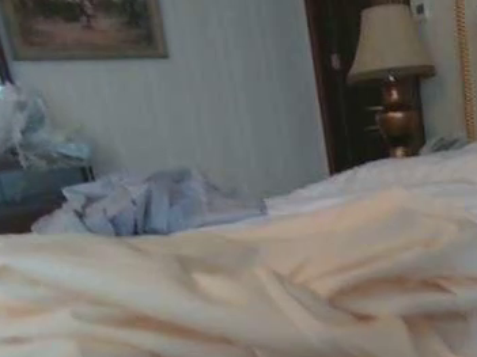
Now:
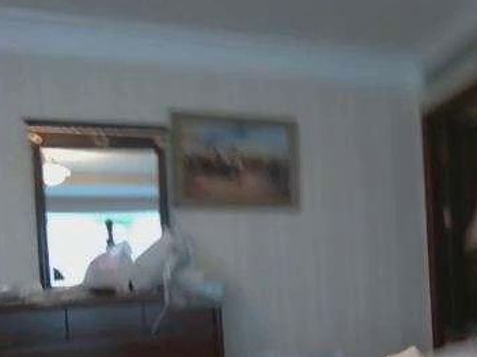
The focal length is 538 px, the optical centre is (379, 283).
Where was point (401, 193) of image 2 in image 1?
[282, 34]
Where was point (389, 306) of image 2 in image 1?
[282, 160]
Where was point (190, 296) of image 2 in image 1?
[52, 159]
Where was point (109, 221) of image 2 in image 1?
out of view
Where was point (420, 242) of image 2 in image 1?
[309, 89]
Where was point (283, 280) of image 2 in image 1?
[161, 139]
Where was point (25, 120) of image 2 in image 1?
out of view
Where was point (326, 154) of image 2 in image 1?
out of view
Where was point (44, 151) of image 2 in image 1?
out of view
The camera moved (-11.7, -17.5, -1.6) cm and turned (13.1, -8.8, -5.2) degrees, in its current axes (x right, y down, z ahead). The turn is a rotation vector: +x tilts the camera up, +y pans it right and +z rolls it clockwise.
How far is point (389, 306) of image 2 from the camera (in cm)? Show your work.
Same point in image 1: (282, 160)
Lens distortion: small
Corrected for the turn = (282, 160) rotated by (-13.1, 8.8, 5.2) degrees = (373, 282)
Shift in y = 282 - 306 = -24 px
Pixels from centre = 282 - 283 = -1 px
Depth = (focal length * move down - pixels from centre * move ahead) / shift = (538 * (-17.5) - (-1) * (-1.6)) / (-24) = (-9415 - 1.6) / (-24) = -9416.6 / (-24) = 392.4 cm
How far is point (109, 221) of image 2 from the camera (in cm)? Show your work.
Same point in image 1: out of view, so can't triangulate
Depth by eye ≈ 314.5 cm
